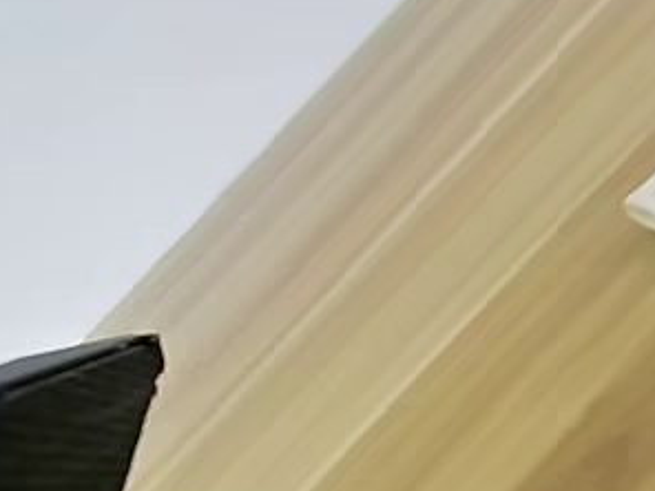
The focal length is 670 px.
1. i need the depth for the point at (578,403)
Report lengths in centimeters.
18.3
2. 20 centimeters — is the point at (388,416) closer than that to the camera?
nope
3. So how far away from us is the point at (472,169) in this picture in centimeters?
30.4
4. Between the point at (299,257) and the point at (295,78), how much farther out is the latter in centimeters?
15.1
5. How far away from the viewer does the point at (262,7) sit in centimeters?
52.1
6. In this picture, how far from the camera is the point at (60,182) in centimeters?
52.9
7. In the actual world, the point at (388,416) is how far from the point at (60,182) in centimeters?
37.5
